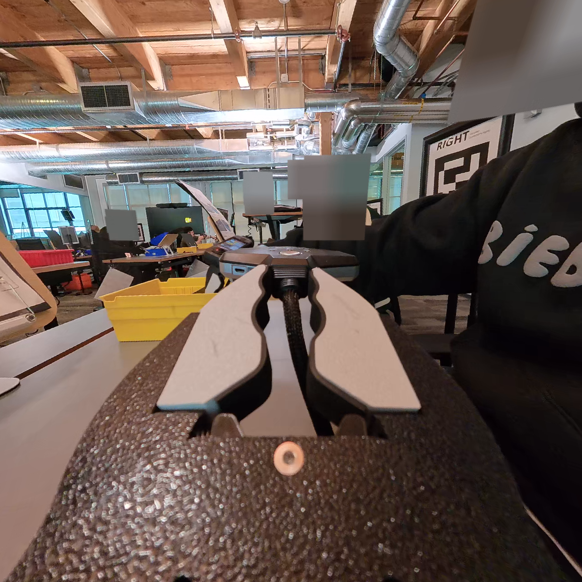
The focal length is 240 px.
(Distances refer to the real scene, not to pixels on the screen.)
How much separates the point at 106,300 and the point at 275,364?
382 millimetres

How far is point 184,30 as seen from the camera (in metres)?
3.012

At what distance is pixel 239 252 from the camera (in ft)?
0.538

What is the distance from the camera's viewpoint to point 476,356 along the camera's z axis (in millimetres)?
320

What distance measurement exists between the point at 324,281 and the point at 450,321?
0.817 metres

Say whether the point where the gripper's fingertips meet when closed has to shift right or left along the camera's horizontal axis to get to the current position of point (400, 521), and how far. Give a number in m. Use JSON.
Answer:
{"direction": "right", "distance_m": 0.019}

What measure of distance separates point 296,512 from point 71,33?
5129mm

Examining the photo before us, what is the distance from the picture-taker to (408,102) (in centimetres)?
309.1

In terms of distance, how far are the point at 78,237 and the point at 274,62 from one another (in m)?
4.561

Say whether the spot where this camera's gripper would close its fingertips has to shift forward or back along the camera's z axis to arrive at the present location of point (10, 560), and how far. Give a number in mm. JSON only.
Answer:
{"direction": "forward", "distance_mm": 23}

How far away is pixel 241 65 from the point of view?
3111 mm

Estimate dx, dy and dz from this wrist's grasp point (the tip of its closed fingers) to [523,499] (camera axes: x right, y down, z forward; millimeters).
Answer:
(217, 204, 84)

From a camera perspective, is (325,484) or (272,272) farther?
(272,272)

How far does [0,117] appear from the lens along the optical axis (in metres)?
3.309

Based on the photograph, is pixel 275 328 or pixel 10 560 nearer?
pixel 10 560

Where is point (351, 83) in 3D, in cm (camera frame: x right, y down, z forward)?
(86.6, -296.5, 349.5)

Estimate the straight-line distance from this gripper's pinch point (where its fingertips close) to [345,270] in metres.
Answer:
0.046

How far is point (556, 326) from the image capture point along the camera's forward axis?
24.1 cm

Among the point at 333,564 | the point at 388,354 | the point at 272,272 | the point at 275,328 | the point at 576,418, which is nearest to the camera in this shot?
the point at 333,564

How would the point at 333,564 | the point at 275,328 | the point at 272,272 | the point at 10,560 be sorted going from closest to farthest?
the point at 333,564
the point at 272,272
the point at 10,560
the point at 275,328

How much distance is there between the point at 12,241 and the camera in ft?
12.083

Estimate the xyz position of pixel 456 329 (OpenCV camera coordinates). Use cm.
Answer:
(161.7, 38.0, 238.4)

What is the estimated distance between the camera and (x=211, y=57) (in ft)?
11.473

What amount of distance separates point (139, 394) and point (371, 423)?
0.061 m

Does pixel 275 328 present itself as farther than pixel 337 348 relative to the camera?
Yes

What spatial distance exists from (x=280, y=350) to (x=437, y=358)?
1.062ft

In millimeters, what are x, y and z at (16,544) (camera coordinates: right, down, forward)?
(-196, 182, 175)
